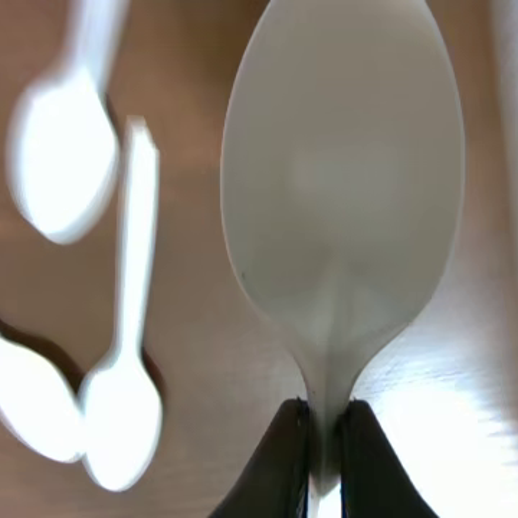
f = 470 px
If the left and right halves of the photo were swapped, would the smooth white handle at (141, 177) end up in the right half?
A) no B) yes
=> B) yes
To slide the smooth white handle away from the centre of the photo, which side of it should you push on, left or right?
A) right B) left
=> A) right
